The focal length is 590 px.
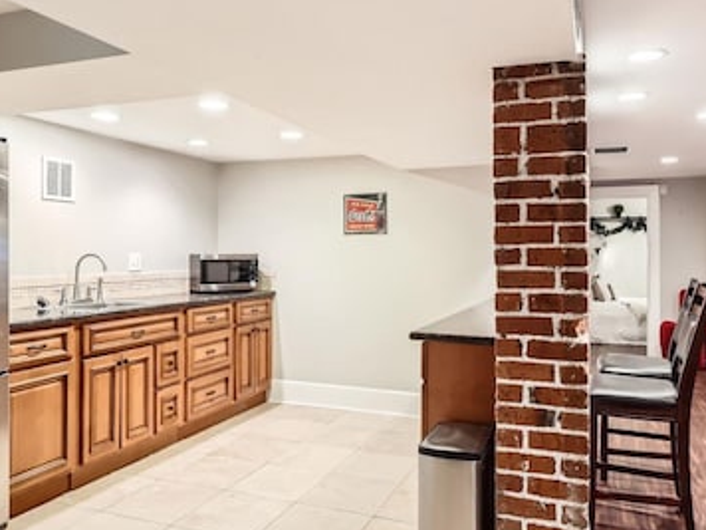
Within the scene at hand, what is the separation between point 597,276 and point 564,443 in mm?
10502

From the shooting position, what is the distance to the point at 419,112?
8.85ft

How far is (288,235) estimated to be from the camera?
209 inches

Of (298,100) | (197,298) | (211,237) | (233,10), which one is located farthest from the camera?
(211,237)

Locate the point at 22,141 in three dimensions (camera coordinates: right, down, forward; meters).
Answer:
(-2.07, -0.78, 3.79)

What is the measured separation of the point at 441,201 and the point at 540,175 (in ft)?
9.34

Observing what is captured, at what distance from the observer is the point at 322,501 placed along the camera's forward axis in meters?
3.17

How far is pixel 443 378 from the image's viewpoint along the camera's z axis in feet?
8.44

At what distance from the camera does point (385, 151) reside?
382 centimetres

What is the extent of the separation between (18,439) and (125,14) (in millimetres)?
2296

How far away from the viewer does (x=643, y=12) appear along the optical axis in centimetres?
214

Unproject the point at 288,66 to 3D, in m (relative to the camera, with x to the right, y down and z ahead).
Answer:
(-0.22, -0.68, 2.03)

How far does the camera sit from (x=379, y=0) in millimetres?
1474

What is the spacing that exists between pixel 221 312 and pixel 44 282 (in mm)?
1210

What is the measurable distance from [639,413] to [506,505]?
3.26ft

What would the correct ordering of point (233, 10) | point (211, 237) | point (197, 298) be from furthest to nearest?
point (211, 237), point (197, 298), point (233, 10)

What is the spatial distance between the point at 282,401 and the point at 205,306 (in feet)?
4.46

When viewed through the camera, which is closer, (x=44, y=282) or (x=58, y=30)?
(x=58, y=30)

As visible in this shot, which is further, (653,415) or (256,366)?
(256,366)

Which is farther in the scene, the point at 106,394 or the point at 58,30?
the point at 106,394

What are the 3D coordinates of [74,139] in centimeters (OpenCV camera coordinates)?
(-192, -87, 416)

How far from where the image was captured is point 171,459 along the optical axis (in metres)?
3.85

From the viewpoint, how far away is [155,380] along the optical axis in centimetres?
388
